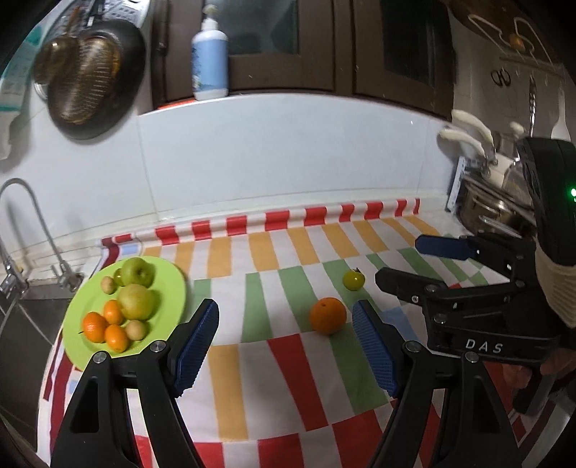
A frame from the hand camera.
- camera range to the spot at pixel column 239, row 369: 198 mm
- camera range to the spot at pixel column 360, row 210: 437 mm
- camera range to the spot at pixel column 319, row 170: 397 mm
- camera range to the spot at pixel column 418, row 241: 175 mm
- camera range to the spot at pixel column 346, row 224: 438 mm
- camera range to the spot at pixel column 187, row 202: 373 mm
